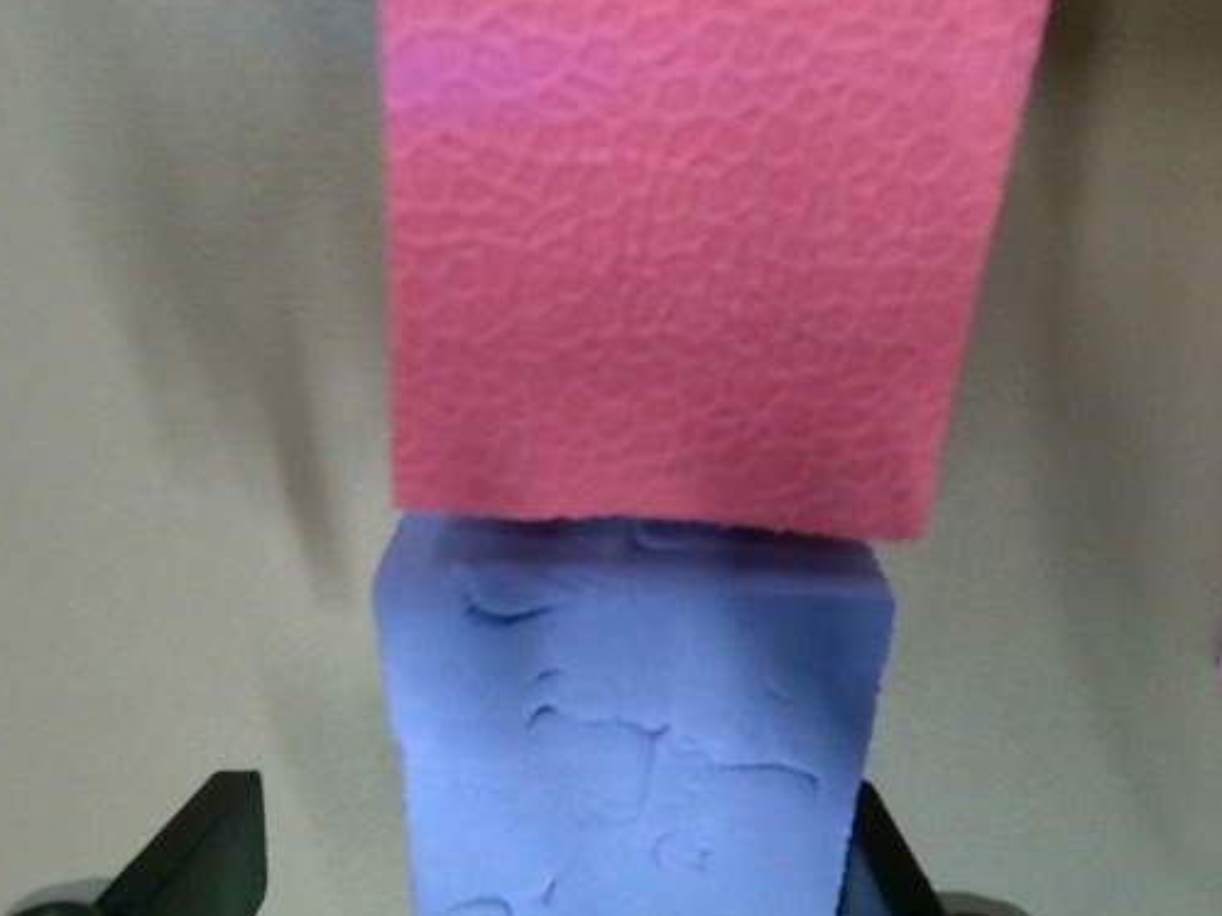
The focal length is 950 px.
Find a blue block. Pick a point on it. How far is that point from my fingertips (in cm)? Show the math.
Where the fingertips would meet: pixel (545, 829), depth ≈ 16.4 cm
Blue block: pixel (633, 755), depth ≈ 11.5 cm
Forward = object depth - fingertip depth = 11.5 - 16.4 = -4.9 cm
Right of the fingertips ≈ 1.4 cm
Down from the fingertips ≈ -2.8 cm
Distance = √(forward² + right² + down²) = √((-4.9)² + 1.4² + (-2.8)²) = 5.8 cm
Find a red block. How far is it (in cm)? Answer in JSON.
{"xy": [696, 241], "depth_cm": 9.1}
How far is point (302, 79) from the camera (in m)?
0.140
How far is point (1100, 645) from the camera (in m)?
0.180
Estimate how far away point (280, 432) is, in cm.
16.4
